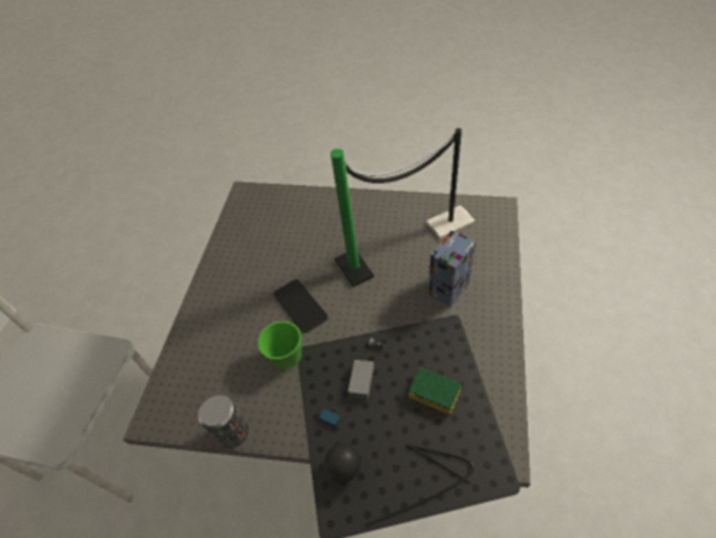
**What is the distance between the camera and the can seen at 224,422, in m?**
1.0

**Tell me how far into the scene the box seen at 450,268 sits, measured from the camera. Use m.**
1.1

**how far is the can seen at 224,422 from the sponge seen at 434,390 in real life
Use m.**
0.4

**Straight-line distance, the box seen at 450,268 to the point at 143,308, in m?**
1.8

**Which object has the greater depth, the point at 309,308 or the point at 143,308?**
point at 143,308

**Need depth of the sponge seen at 434,390 from the camera. Use m.**
1.0

